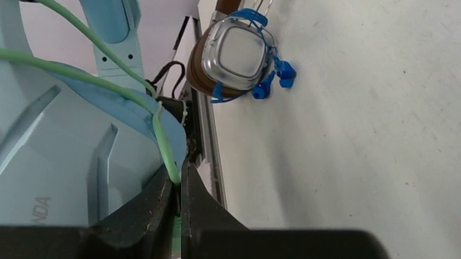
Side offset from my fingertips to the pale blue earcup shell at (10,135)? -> 0.056 m left
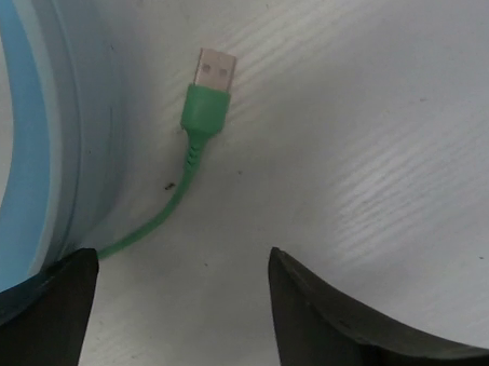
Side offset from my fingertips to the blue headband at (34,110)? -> 0.039 m left
